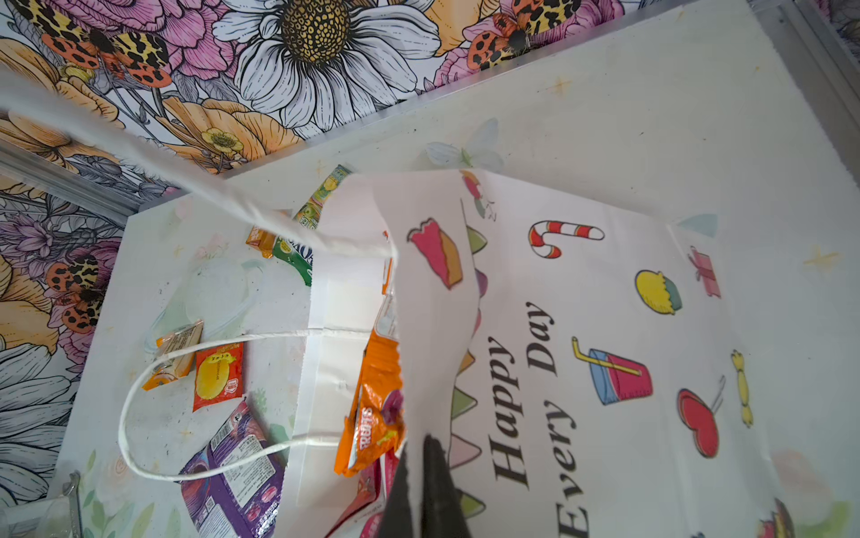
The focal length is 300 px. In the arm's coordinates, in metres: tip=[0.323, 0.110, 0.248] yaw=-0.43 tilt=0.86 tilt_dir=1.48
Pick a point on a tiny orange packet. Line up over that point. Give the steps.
Tiny orange packet: pixel (374, 428)
Where the gripper would land: (502, 415)
Gap right in the picture ≈ -0.037 m
Gap up in the picture ≈ 0.004 m
Picture right, in the arm's axes = (cos(yaw), sin(yaw)) = (cos(-0.43), sin(-0.43)) = (0.909, -0.417)
Picture up, in the arm's axes = (-sin(yaw), cos(yaw)) = (0.417, 0.909)
Move = gap right × picture right + gap up × picture up = -0.037 × (0.909, -0.417) + 0.004 × (0.417, 0.909) = (-0.032, 0.019) m
Target = tip + move = (0.323, 0.110) + (-0.032, 0.019) = (0.291, 0.129) m
Length of the move = √((-0.032)² + 0.019²) = 0.037 m
Lined up to begin with (within 0.02 m)? 0.037 ≥ 0.02, so no
